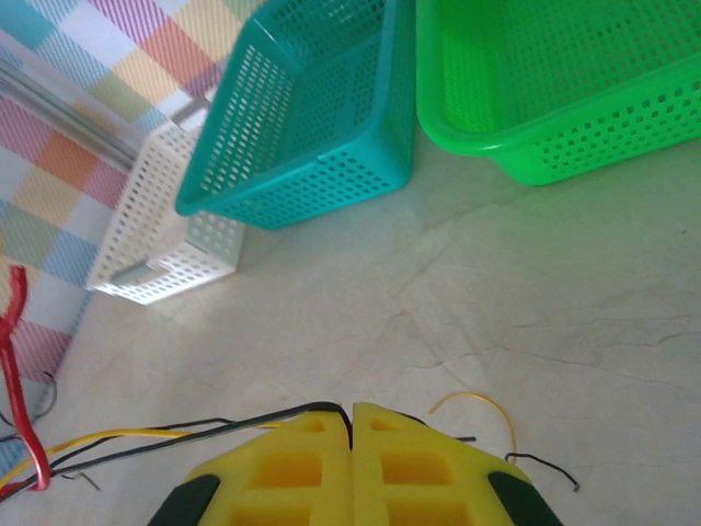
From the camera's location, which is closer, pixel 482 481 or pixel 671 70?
pixel 482 481

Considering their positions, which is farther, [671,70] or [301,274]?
[301,274]

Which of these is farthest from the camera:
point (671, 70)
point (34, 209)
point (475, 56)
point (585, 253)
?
point (34, 209)

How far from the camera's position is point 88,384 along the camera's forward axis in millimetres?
608

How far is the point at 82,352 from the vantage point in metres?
0.665

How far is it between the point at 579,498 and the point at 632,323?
0.103m

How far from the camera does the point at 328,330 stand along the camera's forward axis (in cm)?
38.9

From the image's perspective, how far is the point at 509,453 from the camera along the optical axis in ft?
0.836

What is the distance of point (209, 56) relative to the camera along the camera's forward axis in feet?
2.222

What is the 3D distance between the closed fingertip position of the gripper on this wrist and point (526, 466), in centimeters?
20.6

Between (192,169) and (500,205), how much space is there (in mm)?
324

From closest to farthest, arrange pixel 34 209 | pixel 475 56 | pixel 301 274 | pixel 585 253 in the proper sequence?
1. pixel 585 253
2. pixel 475 56
3. pixel 301 274
4. pixel 34 209

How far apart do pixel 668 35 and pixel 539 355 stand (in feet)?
0.849

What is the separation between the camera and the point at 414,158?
42.2 cm

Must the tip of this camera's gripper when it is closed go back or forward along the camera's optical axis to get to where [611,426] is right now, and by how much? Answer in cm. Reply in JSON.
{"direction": "forward", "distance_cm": 14.2}

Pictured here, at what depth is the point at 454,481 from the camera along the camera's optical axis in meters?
0.063

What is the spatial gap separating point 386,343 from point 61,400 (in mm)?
555

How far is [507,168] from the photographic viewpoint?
304 millimetres

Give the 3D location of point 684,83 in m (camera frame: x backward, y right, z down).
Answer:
(-0.210, 0.167, -0.089)

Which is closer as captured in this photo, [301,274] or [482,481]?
[482,481]

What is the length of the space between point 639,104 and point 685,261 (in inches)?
3.78

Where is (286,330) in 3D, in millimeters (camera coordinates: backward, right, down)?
(-420, -57, 64)

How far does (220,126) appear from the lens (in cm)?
51.5

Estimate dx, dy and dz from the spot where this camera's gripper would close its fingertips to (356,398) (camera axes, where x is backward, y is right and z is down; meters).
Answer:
(-0.245, 0.007, 0.070)

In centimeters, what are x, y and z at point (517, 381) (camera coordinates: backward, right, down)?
(-27.5, 11.0, 7.5)

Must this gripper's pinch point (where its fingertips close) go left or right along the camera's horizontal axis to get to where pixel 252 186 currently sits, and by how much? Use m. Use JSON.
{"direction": "left", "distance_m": 0.082}

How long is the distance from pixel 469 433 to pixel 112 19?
740 mm
